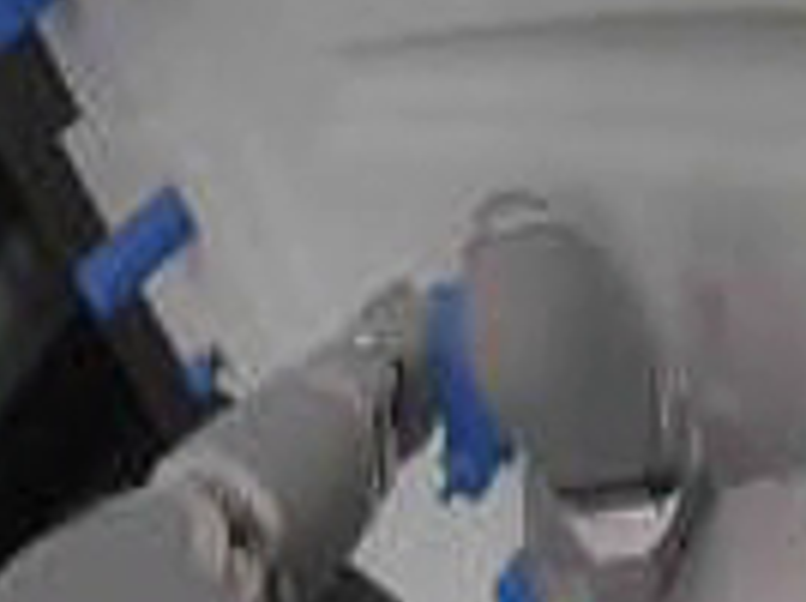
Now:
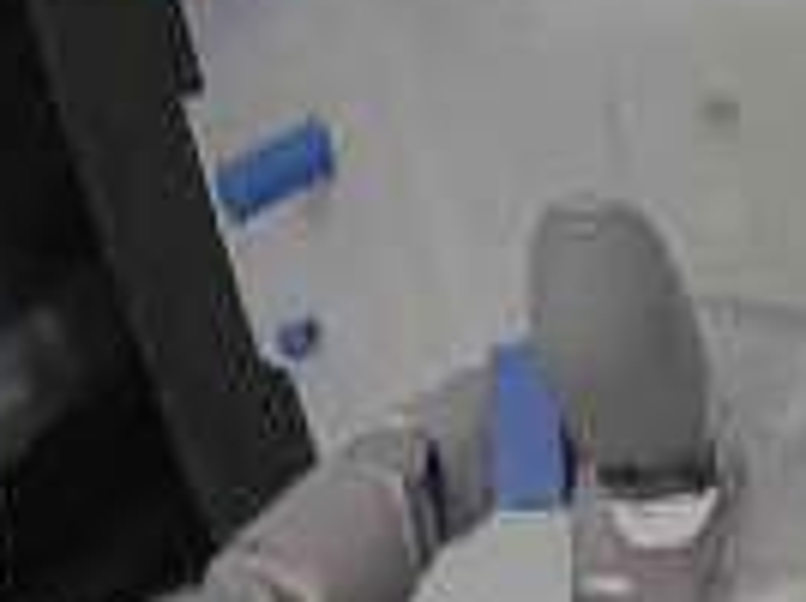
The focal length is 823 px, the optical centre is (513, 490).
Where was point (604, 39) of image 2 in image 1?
[407, 161]
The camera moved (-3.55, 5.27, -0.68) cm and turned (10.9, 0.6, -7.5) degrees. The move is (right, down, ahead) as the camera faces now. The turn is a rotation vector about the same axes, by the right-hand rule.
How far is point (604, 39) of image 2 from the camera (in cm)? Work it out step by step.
Same point in image 1: (407, 161)
Lens distortion: too large to triangulate
Estimated depth ≈ 16.1 cm
